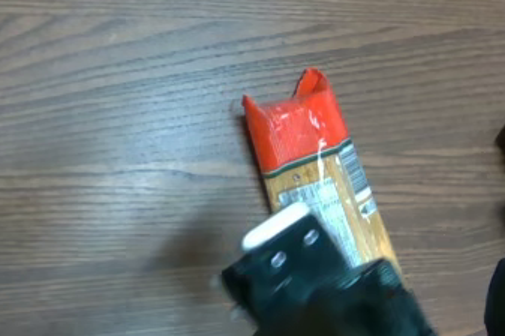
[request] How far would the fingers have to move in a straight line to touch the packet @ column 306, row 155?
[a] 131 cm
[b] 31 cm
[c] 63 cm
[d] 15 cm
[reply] b
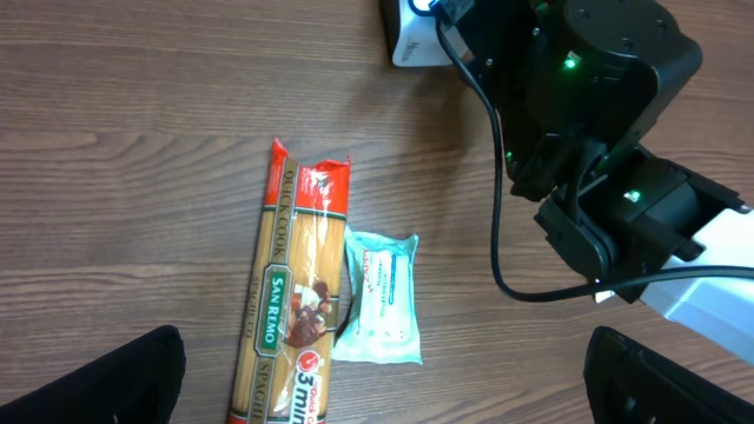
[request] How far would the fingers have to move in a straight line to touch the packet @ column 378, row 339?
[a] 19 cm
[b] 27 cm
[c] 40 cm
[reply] b
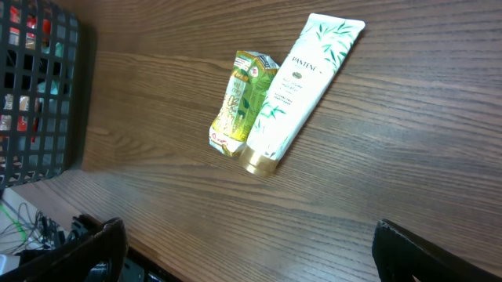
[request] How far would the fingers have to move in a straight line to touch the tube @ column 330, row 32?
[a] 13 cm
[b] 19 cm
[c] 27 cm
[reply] c
